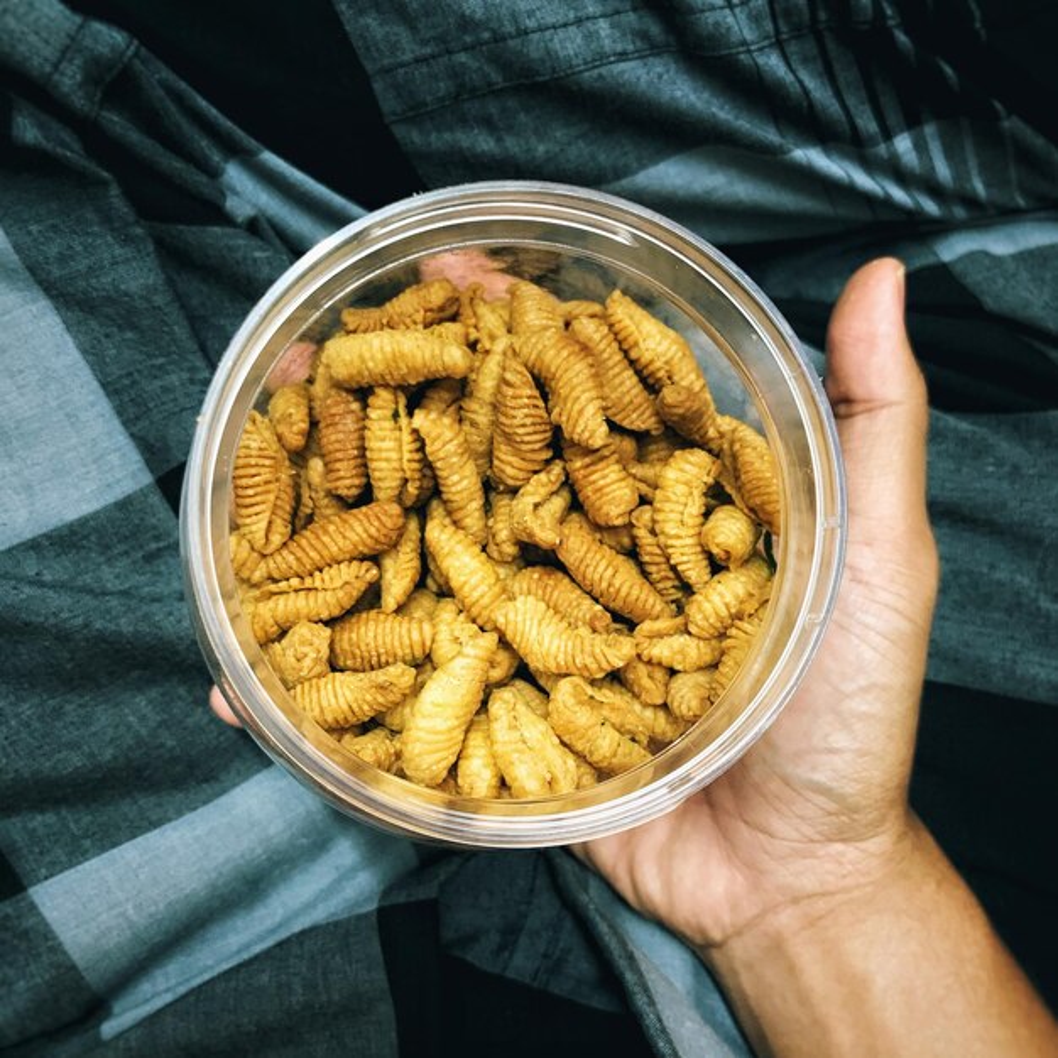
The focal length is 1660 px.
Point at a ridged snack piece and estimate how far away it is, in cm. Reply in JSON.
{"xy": [445, 712], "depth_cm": 27.0}
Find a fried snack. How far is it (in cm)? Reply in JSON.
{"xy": [558, 364], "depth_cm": 27.7}
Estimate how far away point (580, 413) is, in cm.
27.5
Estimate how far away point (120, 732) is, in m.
0.331
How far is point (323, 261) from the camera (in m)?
0.290
